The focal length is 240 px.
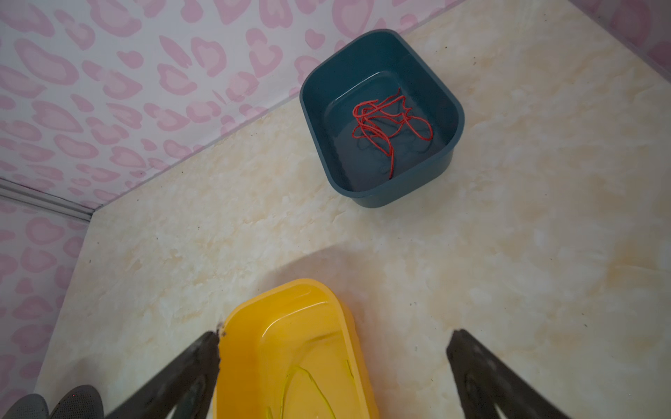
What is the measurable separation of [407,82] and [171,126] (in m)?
0.513

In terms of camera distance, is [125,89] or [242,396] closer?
[242,396]

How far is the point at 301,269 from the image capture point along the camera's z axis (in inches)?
13.17

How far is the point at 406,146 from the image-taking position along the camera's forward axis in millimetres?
329

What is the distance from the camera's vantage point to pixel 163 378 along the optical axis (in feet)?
0.228

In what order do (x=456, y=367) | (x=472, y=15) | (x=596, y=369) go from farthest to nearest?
(x=472, y=15), (x=596, y=369), (x=456, y=367)

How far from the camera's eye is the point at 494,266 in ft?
0.797

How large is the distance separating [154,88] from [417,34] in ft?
1.649

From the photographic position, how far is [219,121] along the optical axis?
0.540m

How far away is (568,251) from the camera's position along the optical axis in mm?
224

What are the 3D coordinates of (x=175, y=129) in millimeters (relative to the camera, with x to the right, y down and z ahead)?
(-365, -175, 540)

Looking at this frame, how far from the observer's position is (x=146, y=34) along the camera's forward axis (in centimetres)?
38.9

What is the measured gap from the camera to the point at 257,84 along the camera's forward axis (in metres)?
0.485

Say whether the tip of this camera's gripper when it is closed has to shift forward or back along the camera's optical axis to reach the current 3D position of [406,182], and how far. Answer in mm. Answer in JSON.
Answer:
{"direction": "forward", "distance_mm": 169}

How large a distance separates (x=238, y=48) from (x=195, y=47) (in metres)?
0.072

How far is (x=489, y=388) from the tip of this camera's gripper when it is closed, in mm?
54

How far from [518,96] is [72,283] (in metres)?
0.977

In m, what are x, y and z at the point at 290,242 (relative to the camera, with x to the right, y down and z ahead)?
(-0.066, 0.045, 0.358)

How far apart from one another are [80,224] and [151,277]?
477 mm

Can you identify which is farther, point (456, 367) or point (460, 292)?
point (460, 292)

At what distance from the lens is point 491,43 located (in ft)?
1.111

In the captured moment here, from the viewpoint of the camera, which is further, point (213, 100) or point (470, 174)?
point (213, 100)

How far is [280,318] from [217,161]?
0.355 metres

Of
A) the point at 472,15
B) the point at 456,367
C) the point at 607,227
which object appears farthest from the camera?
the point at 472,15

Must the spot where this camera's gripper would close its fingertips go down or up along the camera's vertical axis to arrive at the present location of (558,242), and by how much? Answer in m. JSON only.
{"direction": "up", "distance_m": 0.022}

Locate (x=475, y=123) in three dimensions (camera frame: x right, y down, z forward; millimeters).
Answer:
(184, -106, 305)

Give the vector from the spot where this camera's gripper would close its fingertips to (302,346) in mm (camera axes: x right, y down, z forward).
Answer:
(-38, 109, 200)
